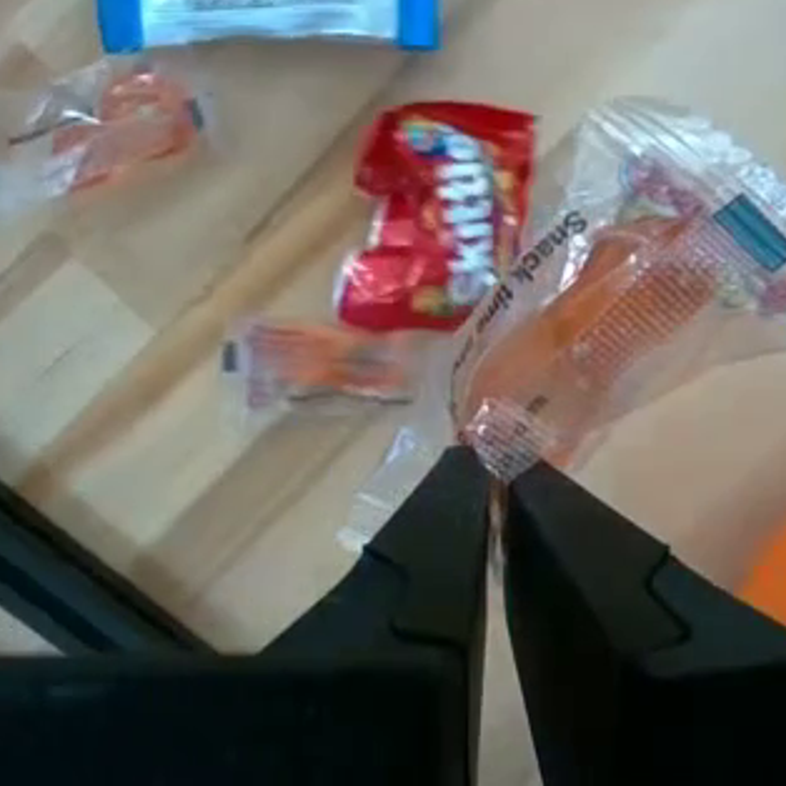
[request] The red packet seen at (449, 151) width (mm)? Digits only.
[reply] 40
[request] Longest side of the red packet seen at (449, 151) — how long (mm)? Digits only.
[reply] 63
